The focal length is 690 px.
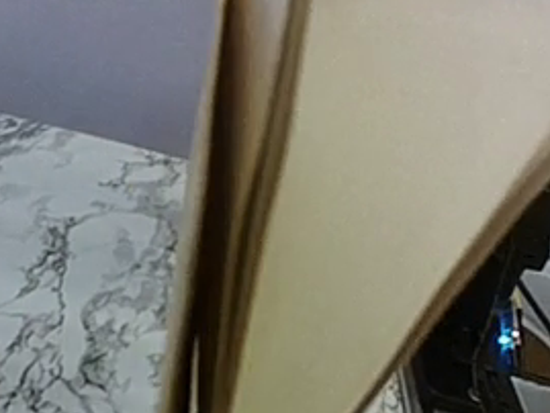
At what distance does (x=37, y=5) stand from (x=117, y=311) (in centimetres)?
36.2

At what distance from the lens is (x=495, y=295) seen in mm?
413

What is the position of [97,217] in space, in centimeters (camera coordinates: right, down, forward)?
(-11.6, 0.6, 44.3)

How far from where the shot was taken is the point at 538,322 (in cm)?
52.4

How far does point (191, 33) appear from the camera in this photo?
59.9cm

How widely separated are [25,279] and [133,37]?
31.0 cm

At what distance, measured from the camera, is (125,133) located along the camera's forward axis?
634 millimetres

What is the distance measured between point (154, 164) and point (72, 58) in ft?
0.484

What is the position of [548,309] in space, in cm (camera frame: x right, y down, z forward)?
(23.5, 8.0, 55.7)

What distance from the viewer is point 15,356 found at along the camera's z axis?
29.8 cm

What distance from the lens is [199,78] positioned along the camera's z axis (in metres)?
0.615

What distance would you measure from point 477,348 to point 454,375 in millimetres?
28

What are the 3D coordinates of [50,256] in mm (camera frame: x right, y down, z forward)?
(-130, 28, 385)

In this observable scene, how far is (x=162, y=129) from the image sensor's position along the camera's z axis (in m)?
0.632

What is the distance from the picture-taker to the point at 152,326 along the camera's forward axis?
35.5 centimetres

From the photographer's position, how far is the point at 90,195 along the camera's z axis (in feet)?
1.545
